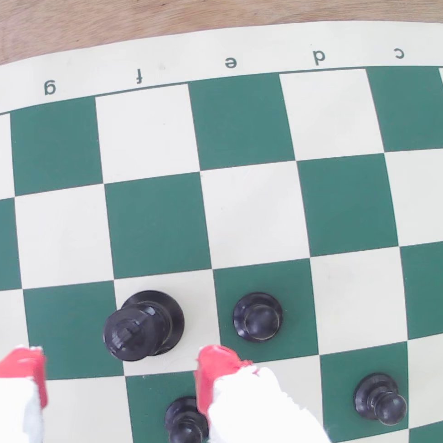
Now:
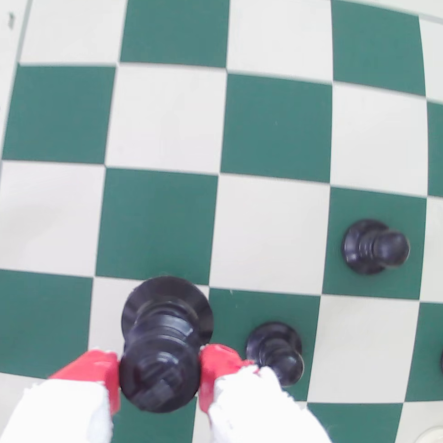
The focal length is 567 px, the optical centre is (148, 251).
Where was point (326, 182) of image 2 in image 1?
[208, 267]
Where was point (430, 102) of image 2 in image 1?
[300, 161]
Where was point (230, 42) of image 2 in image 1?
[102, 156]
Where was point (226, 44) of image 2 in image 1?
[99, 160]
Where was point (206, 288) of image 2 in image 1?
[122, 377]
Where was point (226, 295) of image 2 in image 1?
[140, 380]
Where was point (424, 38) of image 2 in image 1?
[287, 95]
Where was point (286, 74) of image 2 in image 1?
[158, 176]
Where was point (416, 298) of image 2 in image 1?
[315, 352]
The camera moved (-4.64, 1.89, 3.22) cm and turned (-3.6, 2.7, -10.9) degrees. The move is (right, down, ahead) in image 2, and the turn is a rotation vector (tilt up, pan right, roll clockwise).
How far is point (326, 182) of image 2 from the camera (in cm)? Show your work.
Same point in image 1: (208, 267)
Lens distortion: too large to triangulate
Depth by eye ≈ 17.7 cm
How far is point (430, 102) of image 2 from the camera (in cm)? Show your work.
Same point in image 1: (300, 161)
Lens distortion: too large to triangulate
Depth by eye ≈ 17.3 cm
